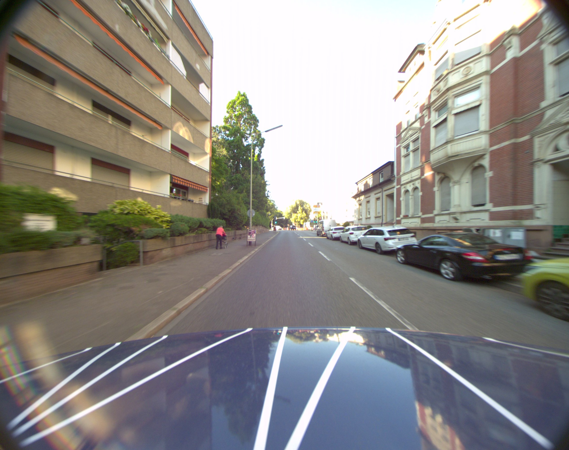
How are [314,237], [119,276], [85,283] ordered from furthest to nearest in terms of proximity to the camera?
[314,237] > [119,276] > [85,283]

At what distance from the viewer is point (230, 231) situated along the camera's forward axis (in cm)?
1710

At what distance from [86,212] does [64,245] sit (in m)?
4.80

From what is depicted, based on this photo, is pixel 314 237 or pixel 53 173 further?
pixel 314 237

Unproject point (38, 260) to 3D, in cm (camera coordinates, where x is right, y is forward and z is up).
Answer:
(-490, 397, -65)

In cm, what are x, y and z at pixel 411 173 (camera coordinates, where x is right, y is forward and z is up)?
(1027, 1636, 435)

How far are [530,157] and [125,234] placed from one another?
52.4 feet

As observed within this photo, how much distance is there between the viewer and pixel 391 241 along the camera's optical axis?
983 cm

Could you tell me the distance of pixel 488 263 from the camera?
4.98 m

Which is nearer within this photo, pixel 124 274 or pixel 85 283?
pixel 85 283

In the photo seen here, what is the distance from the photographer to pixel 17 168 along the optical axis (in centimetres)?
719

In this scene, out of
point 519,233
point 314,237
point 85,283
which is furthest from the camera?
point 314,237

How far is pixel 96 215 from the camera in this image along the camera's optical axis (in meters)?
8.31

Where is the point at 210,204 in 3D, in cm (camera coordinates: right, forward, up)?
(-608, 1615, 181)

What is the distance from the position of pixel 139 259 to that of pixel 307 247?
10.2 m

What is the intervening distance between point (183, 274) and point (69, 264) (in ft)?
9.10

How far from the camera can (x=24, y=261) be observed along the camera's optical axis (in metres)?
3.77

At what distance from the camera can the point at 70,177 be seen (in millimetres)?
8582

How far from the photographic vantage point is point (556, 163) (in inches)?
297

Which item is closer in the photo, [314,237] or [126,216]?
[126,216]

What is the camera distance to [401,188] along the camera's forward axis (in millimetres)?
17772

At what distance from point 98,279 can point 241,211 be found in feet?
48.1

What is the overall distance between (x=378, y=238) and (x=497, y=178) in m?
5.82
